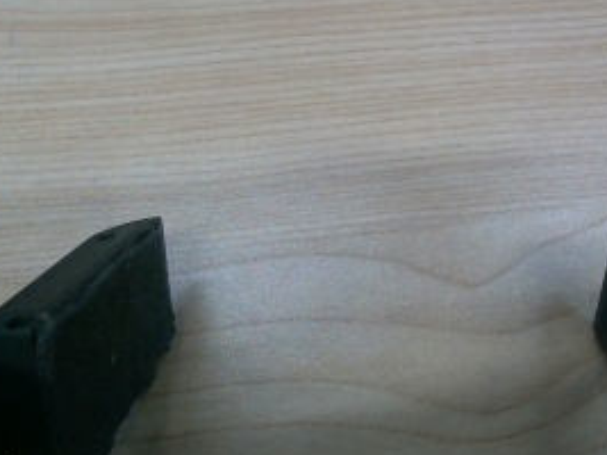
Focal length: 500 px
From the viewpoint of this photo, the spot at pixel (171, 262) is 12 cm away.
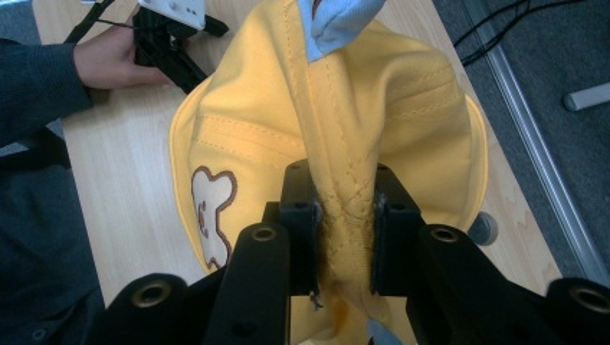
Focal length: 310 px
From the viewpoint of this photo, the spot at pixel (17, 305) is 38 cm away.
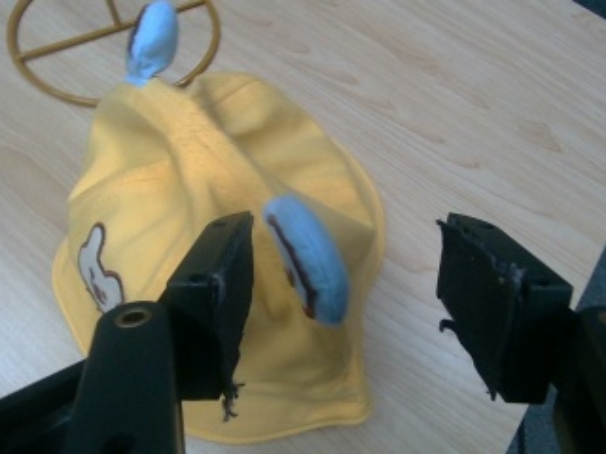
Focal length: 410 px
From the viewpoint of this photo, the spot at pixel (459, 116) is 34 cm away.
